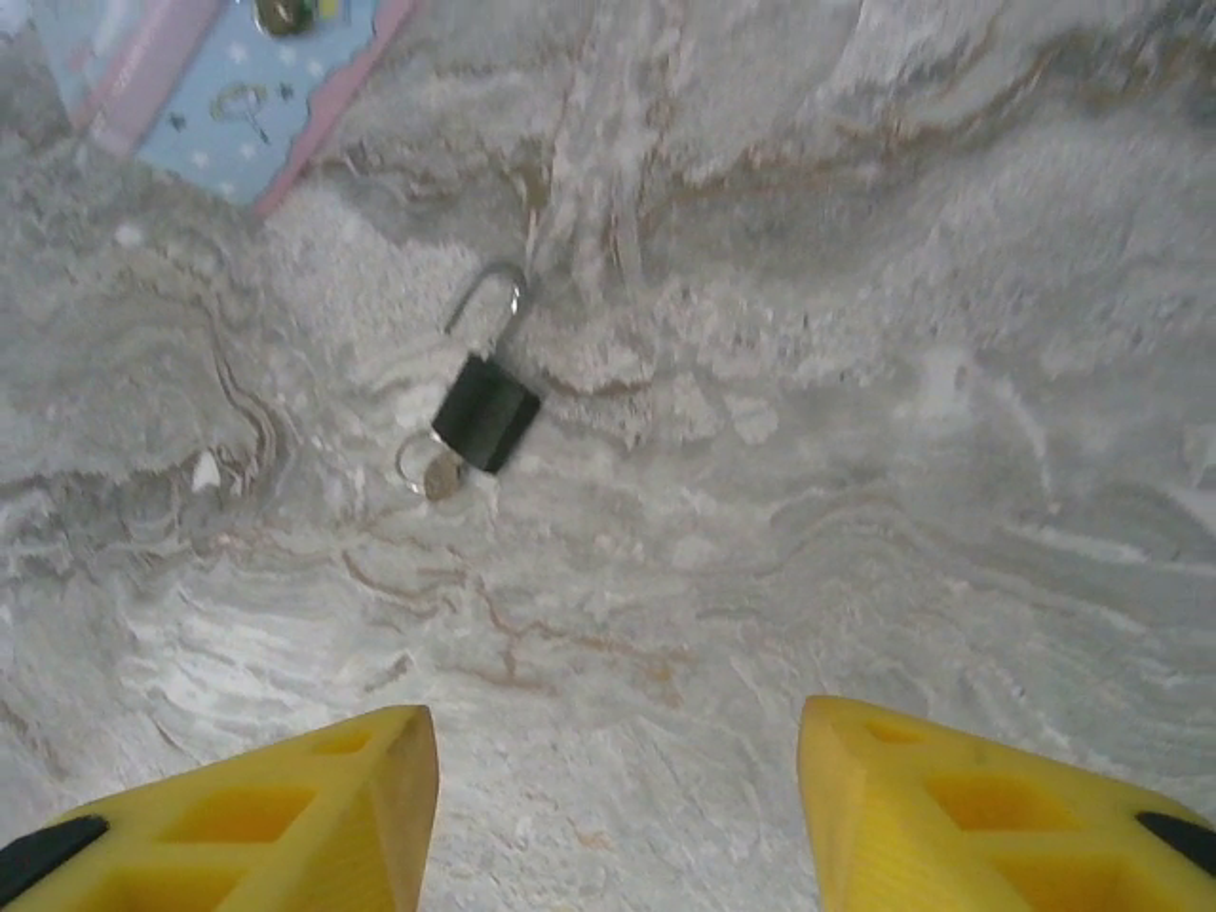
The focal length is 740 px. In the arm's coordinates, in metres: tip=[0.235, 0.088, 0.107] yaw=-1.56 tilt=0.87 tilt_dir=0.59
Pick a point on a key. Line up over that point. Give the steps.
Key: pixel (434, 470)
Spot straight below the gripper: (840, 694)
Gap right in the picture ≈ -0.129 m
Gap up in the picture ≈ 0.070 m
Picture right, in the arm's axes = (cos(yaw), sin(yaw)) = (cos(-1.56), sin(-1.56)) = (0.011, -1.000)
Picture up, in the arm's axes = (-sin(yaw), cos(yaw)) = (1.000, 0.011)
Move = gap right · picture right + gap up · picture up = -0.129 · (0.011, -1.000) + 0.070 · (1.000, 0.011) = (0.069, 0.130) m
Target = tip + move = (0.235, 0.088) + (0.069, 0.130) = (0.304, 0.218) m
Length of the move = √(0.069² + 0.130²) = 0.147 m
Lined up to begin with (within 0.02 m)? 0.147 ≥ 0.02, so no
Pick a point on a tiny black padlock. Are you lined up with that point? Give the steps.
Tiny black padlock: pixel (485, 413)
Spot straight below the gripper: (840, 694)
Gap right in the picture ≈ -0.097 m
Gap up in the picture ≈ 0.082 m
Picture right, in the arm's axes = (cos(yaw), sin(yaw)) = (cos(-1.56), sin(-1.56)) = (0.011, -1.000)
Picture up, in the arm's axes = (-sin(yaw), cos(yaw)) = (1.000, 0.011)
Move = gap right · picture right + gap up · picture up = -0.097 · (0.011, -1.000) + 0.082 · (1.000, 0.011) = (0.081, 0.098) m
Target = tip + move = (0.235, 0.088) + (0.081, 0.098) = (0.316, 0.186) m
Length of the move = √(0.081² + 0.098²) = 0.127 m
Lined up (within 0.02 m)? 0.127 ≥ 0.02, so no
